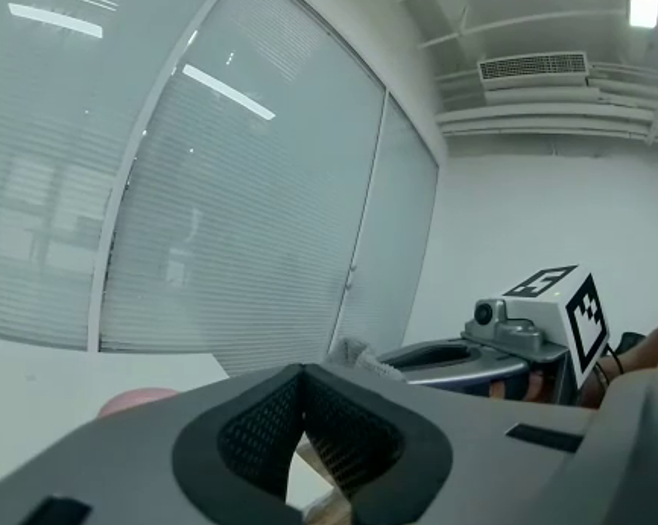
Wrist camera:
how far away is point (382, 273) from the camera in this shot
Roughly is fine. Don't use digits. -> Five feet.
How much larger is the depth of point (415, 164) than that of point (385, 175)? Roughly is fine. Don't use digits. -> One foot.
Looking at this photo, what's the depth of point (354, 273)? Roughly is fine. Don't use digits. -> Four feet.
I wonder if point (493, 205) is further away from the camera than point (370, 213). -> Yes.
